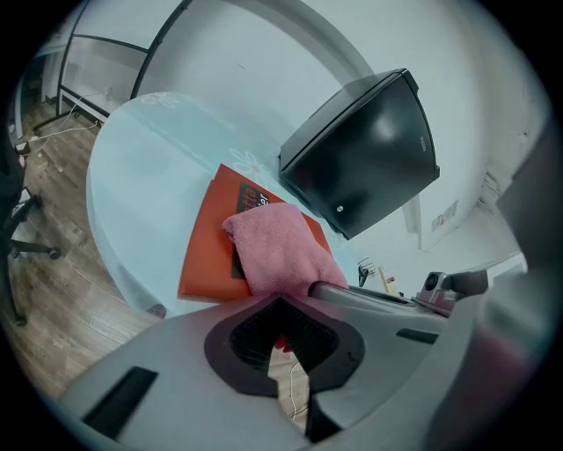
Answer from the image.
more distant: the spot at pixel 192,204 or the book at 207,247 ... spot at pixel 192,204
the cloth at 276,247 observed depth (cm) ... 12.5
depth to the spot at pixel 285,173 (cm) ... 34.5
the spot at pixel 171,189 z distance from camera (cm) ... 13.0
